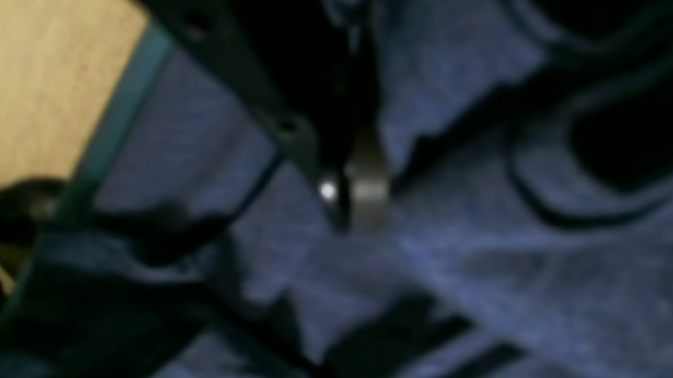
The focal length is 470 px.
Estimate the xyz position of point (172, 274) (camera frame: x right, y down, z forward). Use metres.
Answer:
(-0.064, 0.033, 0.203)

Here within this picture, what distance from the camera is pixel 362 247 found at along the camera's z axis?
204 mm

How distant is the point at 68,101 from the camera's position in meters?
1.069

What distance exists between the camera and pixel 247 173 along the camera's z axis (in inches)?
8.01

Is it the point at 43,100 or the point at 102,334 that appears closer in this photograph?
the point at 102,334

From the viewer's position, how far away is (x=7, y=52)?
1.061 meters

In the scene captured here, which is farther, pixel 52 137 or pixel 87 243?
pixel 52 137

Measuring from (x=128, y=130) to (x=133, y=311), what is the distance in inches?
2.82

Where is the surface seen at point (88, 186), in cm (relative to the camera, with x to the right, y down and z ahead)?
(-10.2, -0.2, 21.4)

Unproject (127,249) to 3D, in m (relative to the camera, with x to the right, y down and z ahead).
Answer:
(-0.081, 0.023, 0.201)

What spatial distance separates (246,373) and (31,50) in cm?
109.5

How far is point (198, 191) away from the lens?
0.206 metres

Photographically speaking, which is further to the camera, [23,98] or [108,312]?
[23,98]

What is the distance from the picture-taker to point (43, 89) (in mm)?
1069

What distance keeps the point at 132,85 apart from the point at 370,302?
0.136 metres

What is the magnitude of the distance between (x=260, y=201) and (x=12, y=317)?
97 millimetres

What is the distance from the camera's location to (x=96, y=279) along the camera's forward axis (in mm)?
207

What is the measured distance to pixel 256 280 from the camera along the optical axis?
0.210m

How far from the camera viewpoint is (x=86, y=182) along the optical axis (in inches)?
8.45

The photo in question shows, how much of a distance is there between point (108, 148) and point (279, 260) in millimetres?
85

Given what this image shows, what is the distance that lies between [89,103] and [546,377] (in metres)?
1.082
